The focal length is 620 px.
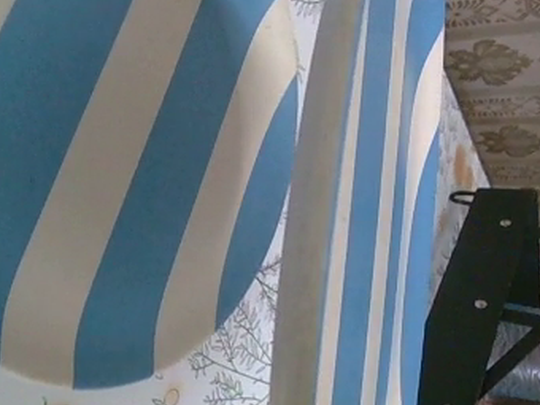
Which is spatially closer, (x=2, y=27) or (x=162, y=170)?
(x=2, y=27)

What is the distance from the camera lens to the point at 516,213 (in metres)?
0.517

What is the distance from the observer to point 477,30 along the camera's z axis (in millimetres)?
536

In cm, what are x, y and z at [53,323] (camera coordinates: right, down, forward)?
(-6.7, 3.7, 18.9)

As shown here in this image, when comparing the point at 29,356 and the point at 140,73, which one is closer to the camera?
the point at 29,356

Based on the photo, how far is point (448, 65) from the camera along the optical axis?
1.931ft

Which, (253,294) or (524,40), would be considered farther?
(524,40)

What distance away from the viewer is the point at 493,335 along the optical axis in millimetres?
418

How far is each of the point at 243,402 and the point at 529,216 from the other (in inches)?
13.41

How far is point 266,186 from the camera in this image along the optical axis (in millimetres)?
287

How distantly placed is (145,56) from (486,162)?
23.44 inches

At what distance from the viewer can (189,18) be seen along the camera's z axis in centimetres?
24.4

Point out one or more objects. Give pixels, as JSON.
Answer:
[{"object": "blue-and-cream striped plate", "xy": [374, 172]}]

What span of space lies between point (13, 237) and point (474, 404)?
0.307 metres

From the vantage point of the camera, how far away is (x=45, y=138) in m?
0.187

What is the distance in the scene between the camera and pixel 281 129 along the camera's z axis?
30.2 cm

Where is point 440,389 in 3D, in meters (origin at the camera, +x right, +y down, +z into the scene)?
(0.110, 0.121, 0.392)

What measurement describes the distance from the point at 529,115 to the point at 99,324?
0.545 m
